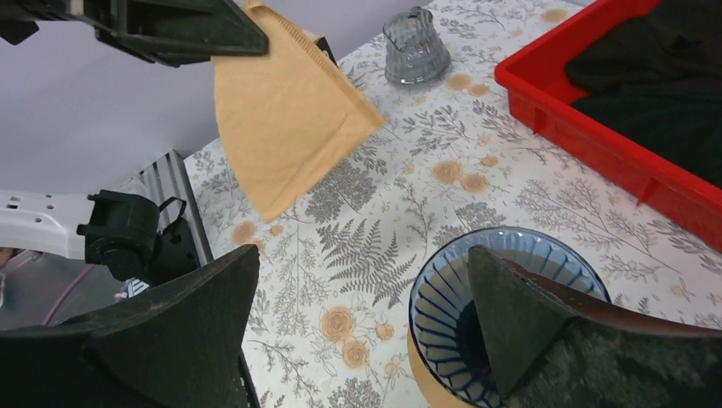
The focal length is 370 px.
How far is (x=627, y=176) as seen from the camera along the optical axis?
0.379m

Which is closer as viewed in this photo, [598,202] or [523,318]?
[523,318]

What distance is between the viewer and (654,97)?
405 mm

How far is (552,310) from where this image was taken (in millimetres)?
82

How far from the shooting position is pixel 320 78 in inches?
8.83

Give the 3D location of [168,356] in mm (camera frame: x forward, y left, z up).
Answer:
(82, 44, -33)

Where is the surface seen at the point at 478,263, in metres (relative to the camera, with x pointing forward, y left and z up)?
(0.134, -0.042, -0.020)

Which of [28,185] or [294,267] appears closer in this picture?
[294,267]

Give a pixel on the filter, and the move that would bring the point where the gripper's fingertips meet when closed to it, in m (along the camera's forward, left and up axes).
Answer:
[285,119], offset (0.087, 0.050, 0.075)

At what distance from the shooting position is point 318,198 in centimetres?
53.2

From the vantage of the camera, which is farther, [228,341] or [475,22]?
[475,22]

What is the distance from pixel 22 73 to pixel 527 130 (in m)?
0.741

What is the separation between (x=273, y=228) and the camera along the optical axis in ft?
1.729

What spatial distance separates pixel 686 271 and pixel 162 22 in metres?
0.469

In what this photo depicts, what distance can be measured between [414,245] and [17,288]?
0.696m

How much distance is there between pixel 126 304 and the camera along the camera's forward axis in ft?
0.281

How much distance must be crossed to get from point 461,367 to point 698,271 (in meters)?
0.289

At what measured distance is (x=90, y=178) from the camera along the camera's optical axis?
2.269ft

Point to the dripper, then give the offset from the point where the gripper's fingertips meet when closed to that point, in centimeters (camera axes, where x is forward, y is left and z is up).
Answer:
(451, 314), offset (7.6, -5.4, -4.7)
